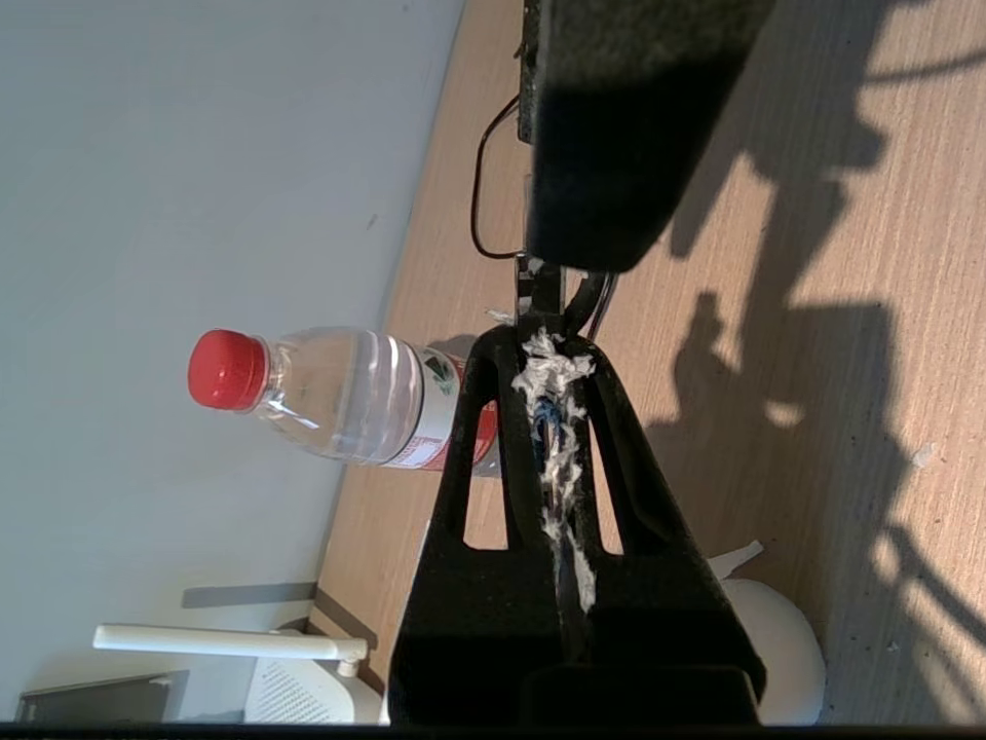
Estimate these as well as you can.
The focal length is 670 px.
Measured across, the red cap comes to 3 cm.
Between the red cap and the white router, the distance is 31 cm.
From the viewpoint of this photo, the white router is 47 cm away.
